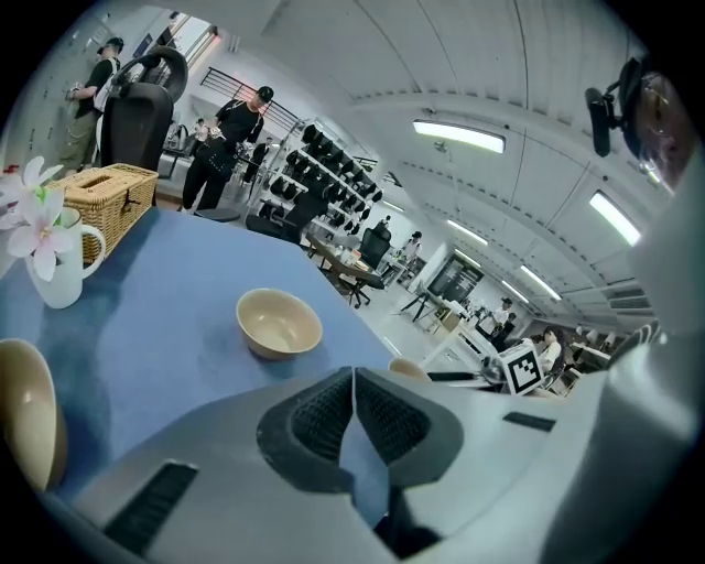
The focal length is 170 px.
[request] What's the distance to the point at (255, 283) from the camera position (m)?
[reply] 0.311 m
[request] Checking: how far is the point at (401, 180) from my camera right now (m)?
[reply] 3.689 m
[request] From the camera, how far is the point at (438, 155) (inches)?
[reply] 90.6 in
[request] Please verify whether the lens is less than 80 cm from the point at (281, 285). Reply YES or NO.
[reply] YES
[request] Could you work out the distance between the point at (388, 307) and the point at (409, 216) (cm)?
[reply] 317.6 cm
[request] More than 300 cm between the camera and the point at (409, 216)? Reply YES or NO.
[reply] YES
